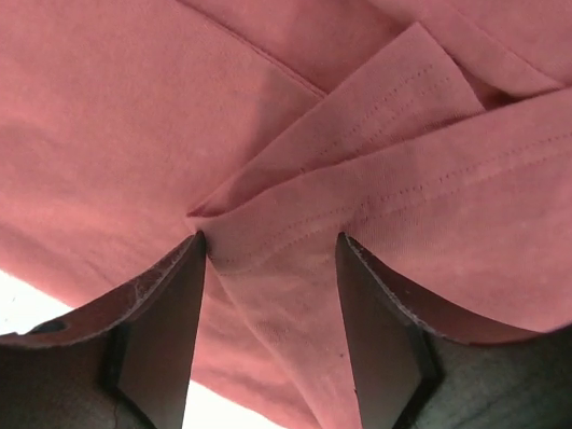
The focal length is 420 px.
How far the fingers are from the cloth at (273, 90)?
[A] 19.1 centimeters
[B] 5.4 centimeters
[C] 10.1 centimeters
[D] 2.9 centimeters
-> [B] 5.4 centimeters
